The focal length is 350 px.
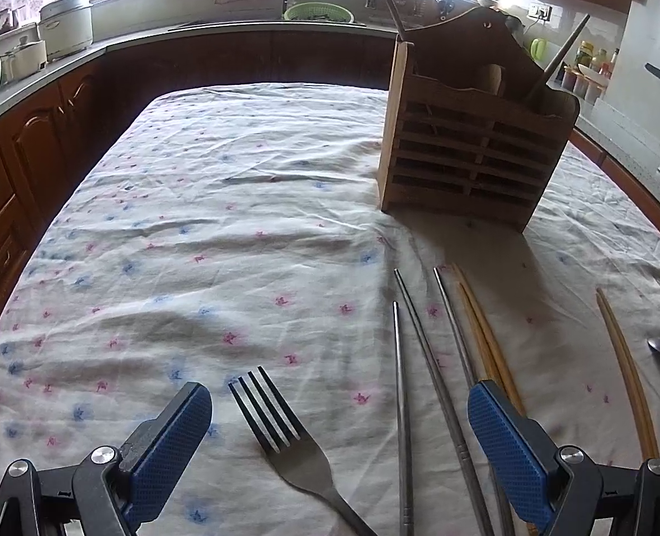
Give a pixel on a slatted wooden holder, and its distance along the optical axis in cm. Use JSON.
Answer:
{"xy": [475, 145], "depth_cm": 23.6}

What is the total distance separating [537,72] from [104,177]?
43.1cm

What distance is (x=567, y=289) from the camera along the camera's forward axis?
23.8 centimetres

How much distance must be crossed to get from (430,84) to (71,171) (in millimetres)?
1267

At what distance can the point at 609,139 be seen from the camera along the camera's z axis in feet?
1.621

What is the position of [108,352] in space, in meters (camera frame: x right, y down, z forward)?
(-0.128, 0.047, 0.166)

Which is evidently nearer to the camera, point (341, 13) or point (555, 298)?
point (555, 298)

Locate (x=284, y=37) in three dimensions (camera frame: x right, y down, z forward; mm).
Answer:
(-174, -887, 1102)

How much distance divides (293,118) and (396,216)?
22.5cm

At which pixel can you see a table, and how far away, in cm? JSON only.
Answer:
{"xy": [240, 190], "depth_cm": 28.5}

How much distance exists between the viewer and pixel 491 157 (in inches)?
9.55

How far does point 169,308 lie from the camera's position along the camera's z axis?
192 mm

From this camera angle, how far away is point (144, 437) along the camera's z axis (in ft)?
0.242

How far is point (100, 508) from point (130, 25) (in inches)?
86.13

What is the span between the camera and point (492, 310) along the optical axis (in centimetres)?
21.5

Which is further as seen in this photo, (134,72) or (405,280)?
(134,72)

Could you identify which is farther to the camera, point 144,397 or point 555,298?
point 555,298

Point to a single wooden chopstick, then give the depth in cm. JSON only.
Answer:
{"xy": [627, 369], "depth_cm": 18.2}

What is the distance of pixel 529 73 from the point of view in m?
0.235

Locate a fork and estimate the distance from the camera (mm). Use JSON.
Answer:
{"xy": [292, 452], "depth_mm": 142}

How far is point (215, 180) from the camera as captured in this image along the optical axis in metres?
0.294

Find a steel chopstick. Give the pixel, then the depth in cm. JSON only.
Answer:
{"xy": [401, 425], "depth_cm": 15.5}
